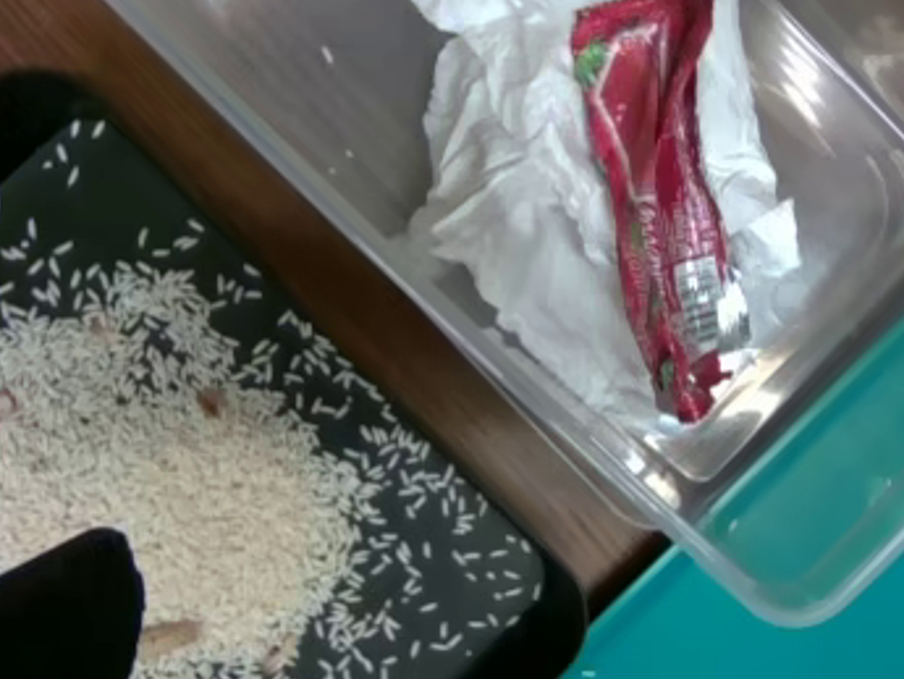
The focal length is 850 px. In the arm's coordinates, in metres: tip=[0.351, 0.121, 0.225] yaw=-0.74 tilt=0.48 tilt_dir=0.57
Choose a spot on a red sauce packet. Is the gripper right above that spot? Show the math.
Red sauce packet: at (638, 35)
Going straight down, the gripper lands at: (467, 373)
Gap right in the picture ≈ 0.050 m
Gap up in the picture ≈ 0.114 m
Picture right, in the arm's axes = (cos(yaw), sin(yaw)) = (cos(-0.74), sin(-0.74)) = (0.738, -0.674)
Picture up, in the arm's axes = (-sin(yaw), cos(yaw)) = (0.674, 0.738)
Move = gap right · picture right + gap up · picture up = 0.050 · (0.738, -0.674) + 0.114 · (0.674, 0.738) = (0.114, 0.050) m
New position = tip + move = (0.351, 0.121) + (0.114, 0.050) = (0.465, 0.171) m
Length of the move = √(0.114² + 0.050²) = 0.124 m
Lined up (within 0.02 m)? 0.124 ≥ 0.02, so no
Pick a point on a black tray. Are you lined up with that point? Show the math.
Black tray: at (27, 158)
Going straight down, the gripper lands at: (467, 373)
Gap right in the picture ≈ -0.158 m
Gap up in the picture ≈ 0.078 m
Picture right, in the arm's axes = (cos(yaw), sin(yaw)) = (cos(-0.74), sin(-0.74)) = (0.738, -0.674)
Picture up, in the arm's axes = (-sin(yaw), cos(yaw)) = (0.674, 0.738)
Move = gap right · picture right + gap up · picture up = -0.158 · (0.738, -0.674) + 0.078 · (0.674, 0.738) = (-0.064, 0.164) m
New position = tip + move = (0.351, 0.121) + (-0.064, 0.164) = (0.287, 0.285) m
Length of the move = √((-0.064)² + 0.164²) = 0.176 m
Lined up (within 0.02 m)? 0.176 ≥ 0.02, so no
